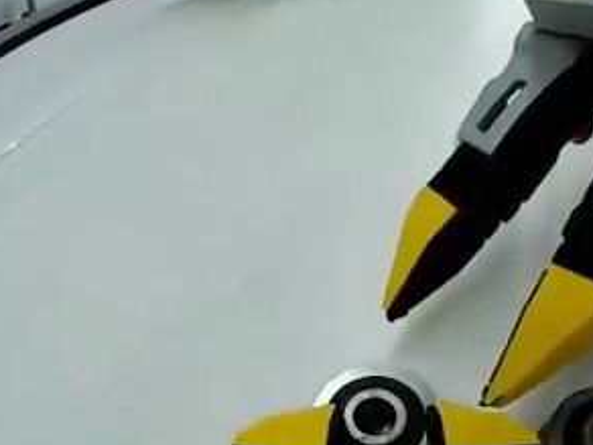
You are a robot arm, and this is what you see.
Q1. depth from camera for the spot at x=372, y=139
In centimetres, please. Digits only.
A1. 27.1

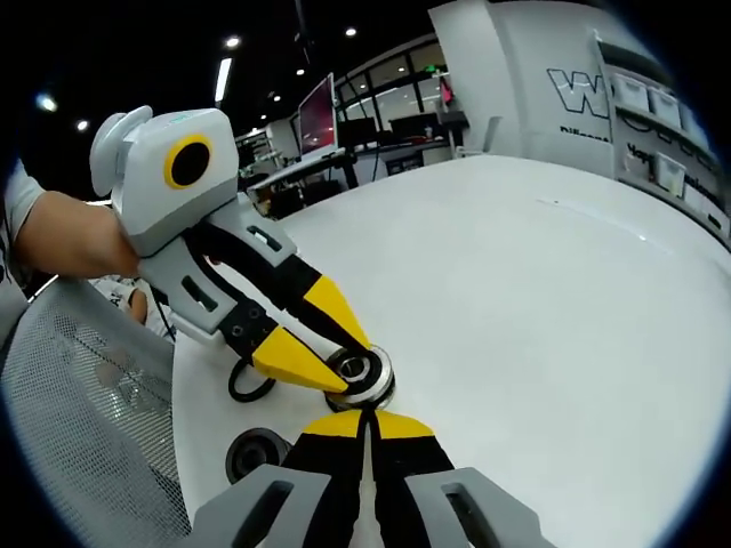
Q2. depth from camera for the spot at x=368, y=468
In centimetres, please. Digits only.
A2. 9.6

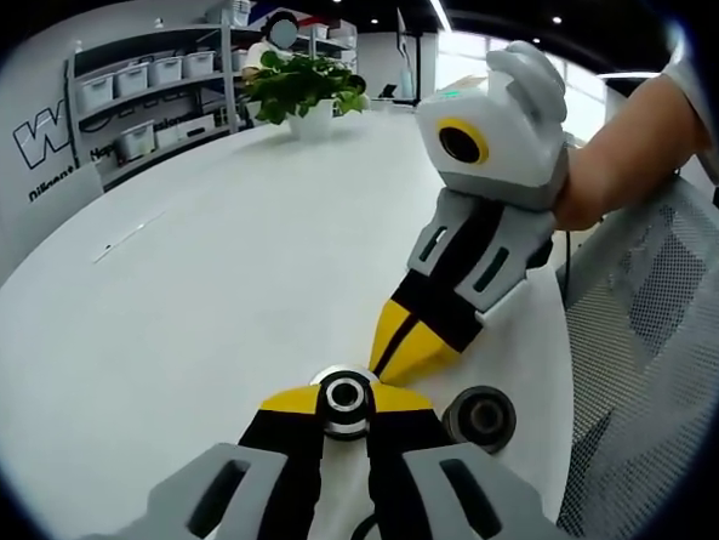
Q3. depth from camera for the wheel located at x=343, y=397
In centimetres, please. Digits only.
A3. 12.5

